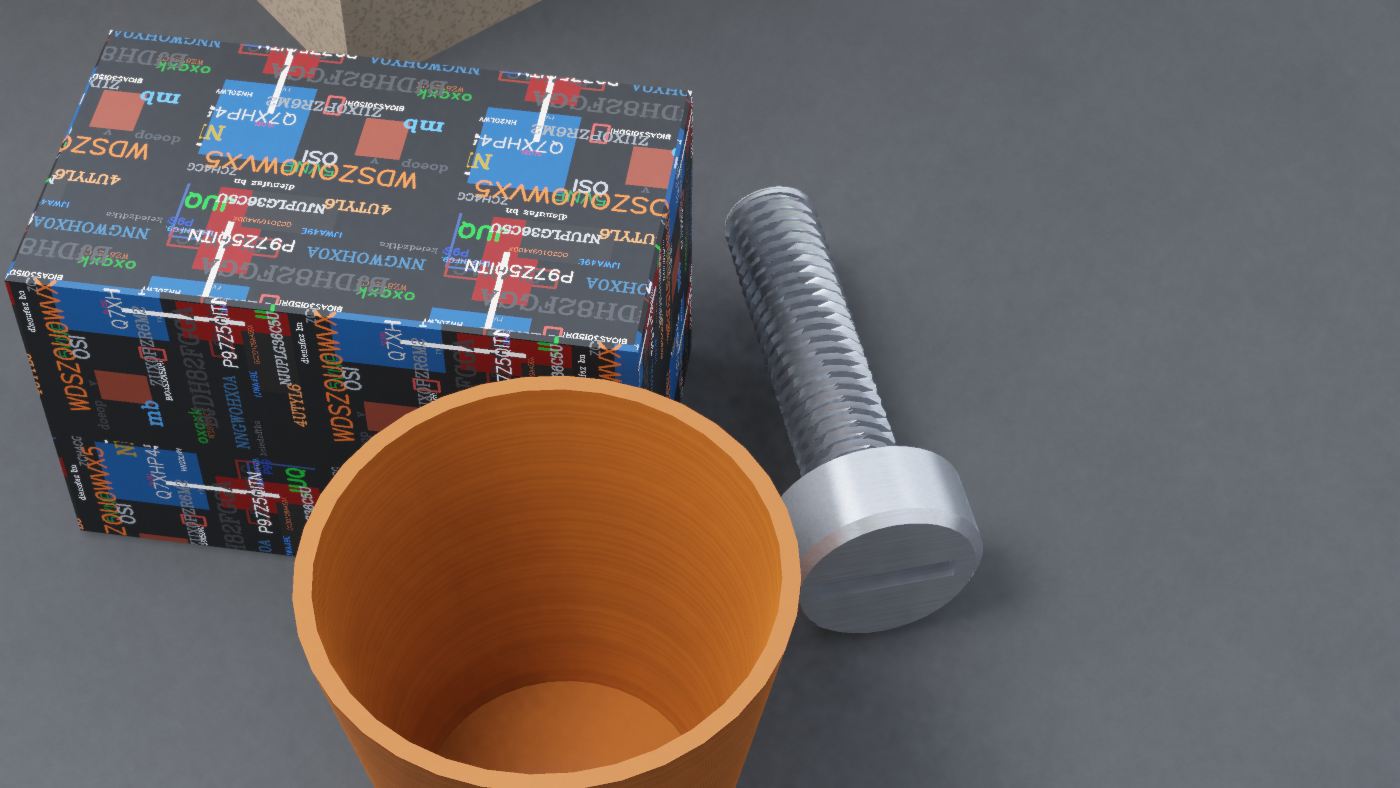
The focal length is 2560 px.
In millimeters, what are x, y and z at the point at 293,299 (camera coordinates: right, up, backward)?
(-71, 16, -446)

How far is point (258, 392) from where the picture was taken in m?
0.46

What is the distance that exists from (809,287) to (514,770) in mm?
115

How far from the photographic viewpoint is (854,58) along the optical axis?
0.59 metres

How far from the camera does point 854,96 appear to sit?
0.59 metres

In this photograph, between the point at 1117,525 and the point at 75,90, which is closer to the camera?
the point at 1117,525

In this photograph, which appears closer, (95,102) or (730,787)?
(730,787)

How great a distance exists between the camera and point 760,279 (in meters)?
0.52

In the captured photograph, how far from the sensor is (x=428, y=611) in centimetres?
45.3

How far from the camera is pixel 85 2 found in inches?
23.83

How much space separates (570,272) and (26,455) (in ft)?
0.45

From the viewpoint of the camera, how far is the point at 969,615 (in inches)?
19.52

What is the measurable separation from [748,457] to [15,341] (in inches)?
7.53

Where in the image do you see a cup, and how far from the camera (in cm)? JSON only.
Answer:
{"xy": [548, 592], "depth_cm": 46.5}

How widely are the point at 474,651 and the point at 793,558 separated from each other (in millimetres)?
82

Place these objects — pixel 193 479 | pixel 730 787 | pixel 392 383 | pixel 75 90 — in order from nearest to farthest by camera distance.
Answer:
pixel 730 787 < pixel 392 383 < pixel 193 479 < pixel 75 90

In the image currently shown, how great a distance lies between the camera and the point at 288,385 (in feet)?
1.51

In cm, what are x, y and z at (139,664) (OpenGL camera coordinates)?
(-10.7, -5.1, -48.7)
